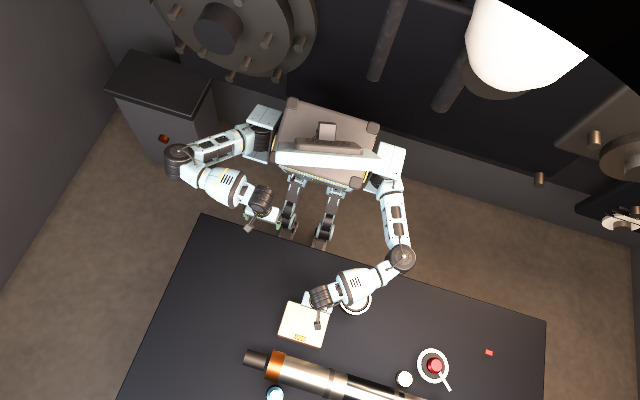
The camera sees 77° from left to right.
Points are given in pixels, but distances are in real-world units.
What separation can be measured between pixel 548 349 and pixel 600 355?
1.132ft

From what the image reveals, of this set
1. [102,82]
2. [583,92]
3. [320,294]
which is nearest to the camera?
[320,294]

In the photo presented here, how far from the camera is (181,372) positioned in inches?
59.37

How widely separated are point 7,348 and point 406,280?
2.170 meters

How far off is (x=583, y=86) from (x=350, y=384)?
1.356 meters

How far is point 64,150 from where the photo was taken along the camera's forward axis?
244.3 cm

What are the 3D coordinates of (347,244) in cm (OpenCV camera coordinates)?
(18.1, 29.3, 263.5)

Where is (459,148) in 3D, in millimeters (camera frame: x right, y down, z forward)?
(669, -247, 1915)

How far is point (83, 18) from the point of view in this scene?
226.1 centimetres

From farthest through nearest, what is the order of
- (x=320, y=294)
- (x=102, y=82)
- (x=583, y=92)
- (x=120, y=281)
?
(x=102, y=82) > (x=120, y=281) > (x=583, y=92) > (x=320, y=294)

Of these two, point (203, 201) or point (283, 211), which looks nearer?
point (283, 211)

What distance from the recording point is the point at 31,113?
2104 mm

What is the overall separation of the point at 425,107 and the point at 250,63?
0.765 metres

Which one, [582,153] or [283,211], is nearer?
[582,153]

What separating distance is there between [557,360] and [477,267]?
0.716 meters

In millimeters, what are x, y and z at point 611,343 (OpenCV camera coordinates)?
(1872, 921, 2566)

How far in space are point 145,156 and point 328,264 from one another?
1.677 m

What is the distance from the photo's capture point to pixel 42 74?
209.7 cm

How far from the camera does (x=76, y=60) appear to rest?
2309 millimetres

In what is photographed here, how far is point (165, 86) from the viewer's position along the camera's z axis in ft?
6.820

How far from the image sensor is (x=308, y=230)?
2643mm

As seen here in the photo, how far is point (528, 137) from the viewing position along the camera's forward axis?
171.9 centimetres

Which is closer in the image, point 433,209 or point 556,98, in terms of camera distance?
point 556,98
